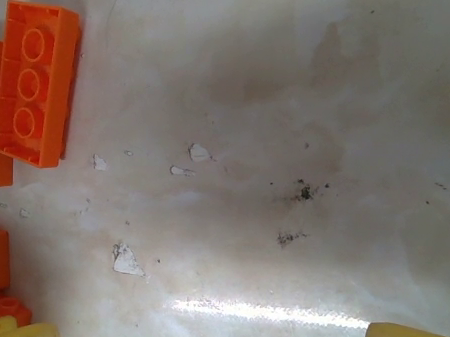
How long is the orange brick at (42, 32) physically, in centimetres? 6.3 cm
